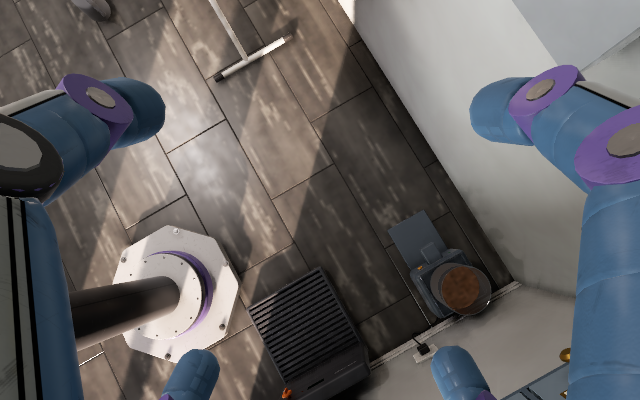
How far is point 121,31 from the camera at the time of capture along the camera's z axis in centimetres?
173.2

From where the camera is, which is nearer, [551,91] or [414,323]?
[551,91]

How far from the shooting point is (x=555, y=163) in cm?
9.9

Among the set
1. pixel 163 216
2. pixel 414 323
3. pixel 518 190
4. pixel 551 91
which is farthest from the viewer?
pixel 163 216

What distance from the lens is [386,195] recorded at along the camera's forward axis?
1.558m

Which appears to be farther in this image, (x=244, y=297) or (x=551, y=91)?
(x=244, y=297)

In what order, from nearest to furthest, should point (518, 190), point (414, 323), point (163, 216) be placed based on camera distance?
point (518, 190), point (414, 323), point (163, 216)

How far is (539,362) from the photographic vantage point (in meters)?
0.886

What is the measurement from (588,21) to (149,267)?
146.6cm

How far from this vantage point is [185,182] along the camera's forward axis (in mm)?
1631

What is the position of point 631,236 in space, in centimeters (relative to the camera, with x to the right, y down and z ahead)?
(4.9, 0.6, 6.1)

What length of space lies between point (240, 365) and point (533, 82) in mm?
1622

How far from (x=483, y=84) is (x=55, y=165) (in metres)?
1.010

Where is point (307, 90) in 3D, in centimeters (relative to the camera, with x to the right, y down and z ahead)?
(-5.3, -46.3, 163.1)

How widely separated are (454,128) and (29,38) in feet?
6.246

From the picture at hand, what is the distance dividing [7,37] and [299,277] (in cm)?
173.4

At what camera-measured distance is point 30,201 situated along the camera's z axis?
7.0cm

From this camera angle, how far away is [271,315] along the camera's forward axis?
1495 mm

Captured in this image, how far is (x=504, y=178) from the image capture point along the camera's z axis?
110.4cm

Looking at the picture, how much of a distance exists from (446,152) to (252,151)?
2.548 feet

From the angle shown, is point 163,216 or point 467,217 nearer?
point 467,217

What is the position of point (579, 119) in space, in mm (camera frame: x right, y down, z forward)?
(59, -18, 88)

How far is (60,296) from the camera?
0.063 metres
